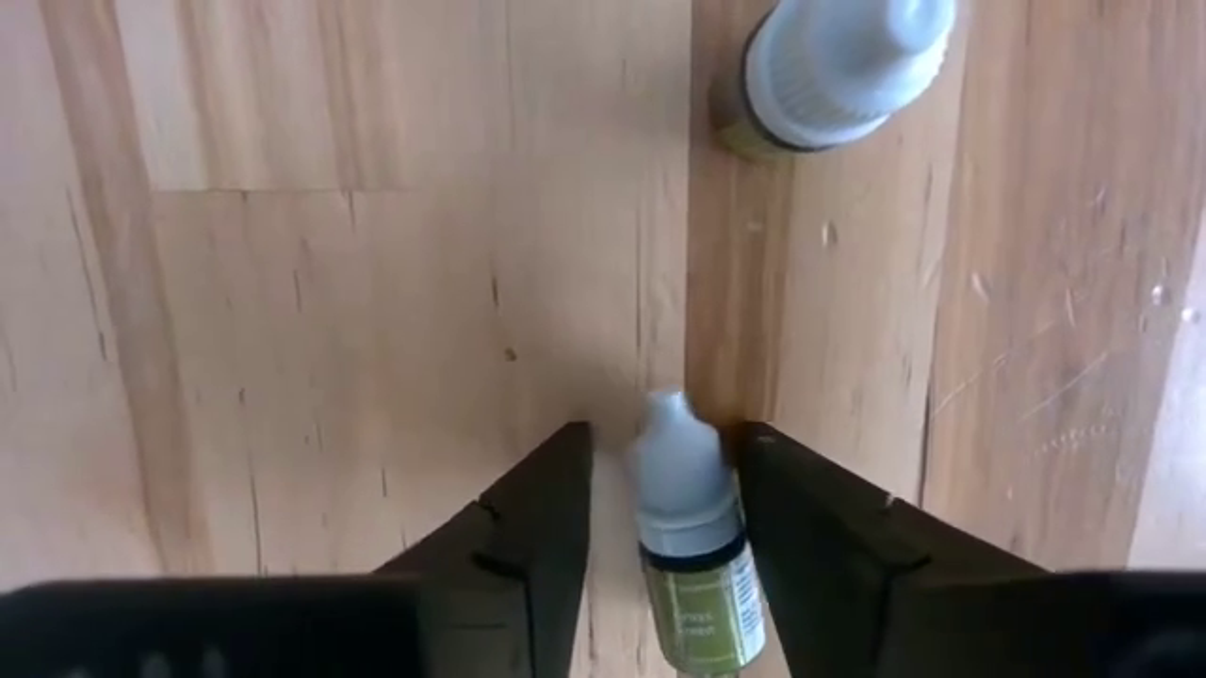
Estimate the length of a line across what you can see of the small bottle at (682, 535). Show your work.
True size: about 1.6 cm
Edge pixels: (642, 544), (741, 523)
Apparent size = sqrt((741 - 642)^2 + (544 - 523)^2) = 101 px
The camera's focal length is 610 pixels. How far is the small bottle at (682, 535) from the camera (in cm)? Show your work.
Distance from the camera = focal length * true size / apparent size = 610 * 1.6 / 101 = 9.7 cm
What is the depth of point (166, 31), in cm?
8.8
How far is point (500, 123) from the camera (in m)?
0.093
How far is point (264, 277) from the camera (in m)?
0.097
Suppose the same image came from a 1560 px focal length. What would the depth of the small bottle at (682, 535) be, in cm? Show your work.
Distance from the camera = focal length * true size / apparent size = 1560 * 1.6 / 101 = 24.7 cm
